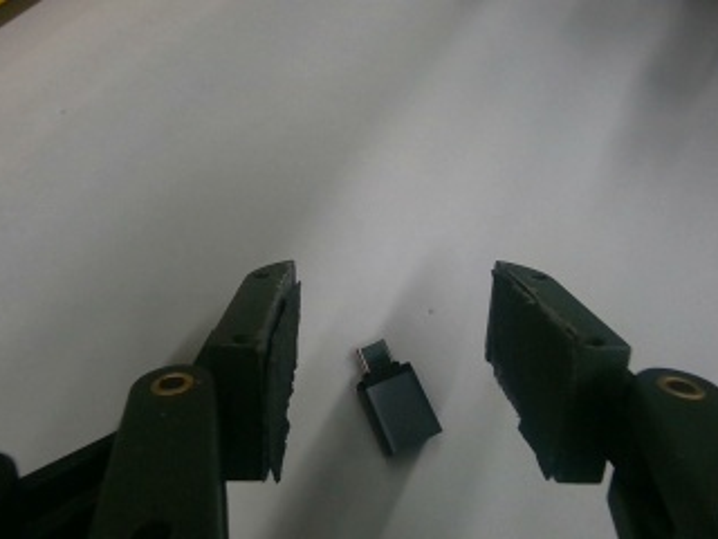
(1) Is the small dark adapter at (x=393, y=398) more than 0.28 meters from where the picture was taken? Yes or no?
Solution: No.
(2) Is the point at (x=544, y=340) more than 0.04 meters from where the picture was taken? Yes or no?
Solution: Yes.
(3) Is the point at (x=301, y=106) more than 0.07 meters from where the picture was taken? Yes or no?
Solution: Yes.
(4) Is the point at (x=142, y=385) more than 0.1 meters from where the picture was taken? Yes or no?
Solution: No.
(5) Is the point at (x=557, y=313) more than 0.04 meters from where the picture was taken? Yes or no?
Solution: Yes.
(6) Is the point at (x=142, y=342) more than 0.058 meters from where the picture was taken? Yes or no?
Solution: Yes.
